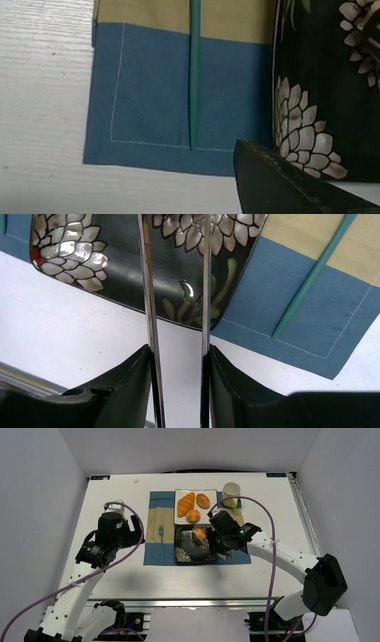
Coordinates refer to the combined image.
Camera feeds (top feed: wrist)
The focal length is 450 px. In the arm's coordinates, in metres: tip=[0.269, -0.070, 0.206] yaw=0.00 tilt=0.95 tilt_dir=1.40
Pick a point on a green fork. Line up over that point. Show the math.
Green fork: pixel (192, 27)
Going straight down, the gripper lands at: (65, 133)
Offset right in the image ~ 0.099 m
Offset up in the image ~ 0.084 m
Image right, in the arm's axes = (cos(yaw), sin(yaw)) = (cos(0.00), sin(0.00)) = (1.000, 0.000)
Image up, in the arm's axes = (-sin(yaw), cos(yaw)) = (0.000, 1.000)
Move = offset right * image right + offset up * image up = 0.099 * (1.000, 0.000) + 0.084 * (0.000, 1.000) = (0.099, 0.084) m
Target = tip + move = (0.269, -0.070) + (0.099, 0.084) = (0.368, 0.014) m
Distance to move = sqrt(0.099**2 + 0.084**2) = 0.130 m
Already lined up (within 0.02 m)? 0.130 >= 0.02, so no
